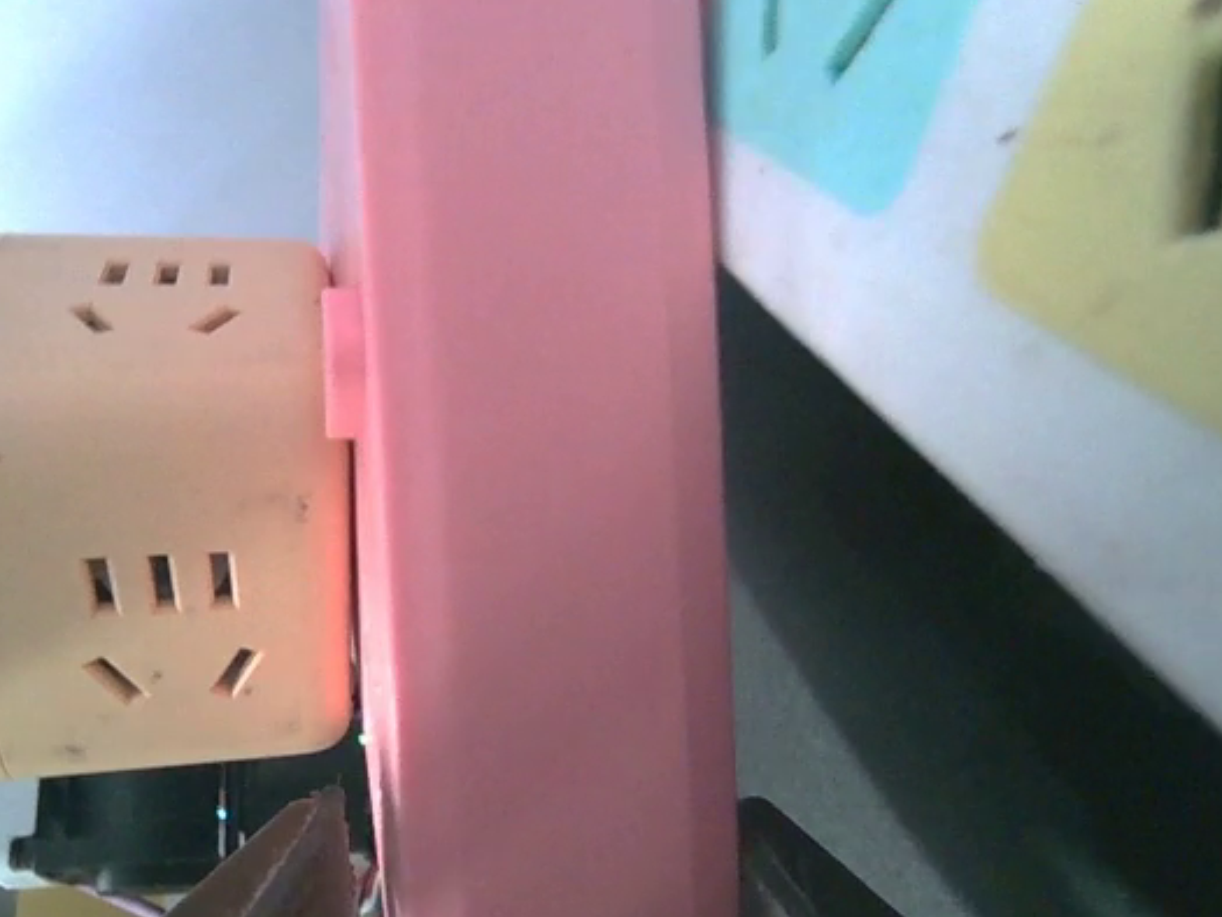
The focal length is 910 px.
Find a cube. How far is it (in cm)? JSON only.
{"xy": [119, 527], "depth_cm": 9.4}
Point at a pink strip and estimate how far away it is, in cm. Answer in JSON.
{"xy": [536, 436], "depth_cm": 7.2}
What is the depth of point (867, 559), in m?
0.105
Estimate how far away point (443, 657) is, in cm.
7.3
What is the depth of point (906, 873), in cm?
9.9
